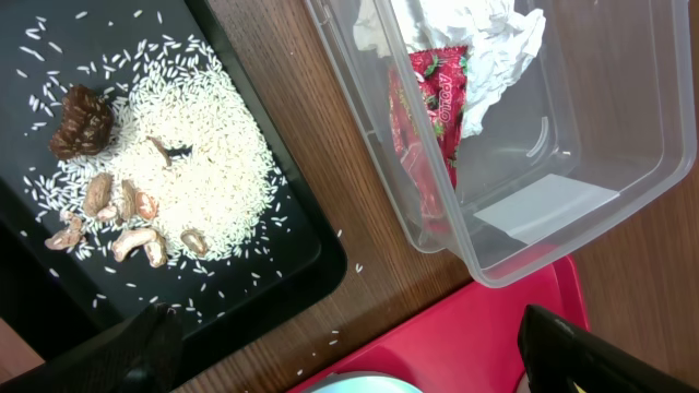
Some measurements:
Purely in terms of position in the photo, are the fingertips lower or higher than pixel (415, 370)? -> higher
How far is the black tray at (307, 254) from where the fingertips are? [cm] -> 19.1 centimetres
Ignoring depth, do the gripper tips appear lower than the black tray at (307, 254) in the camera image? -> yes
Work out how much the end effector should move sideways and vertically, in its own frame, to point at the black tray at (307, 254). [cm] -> left 3.4 centimetres and down 9.3 centimetres
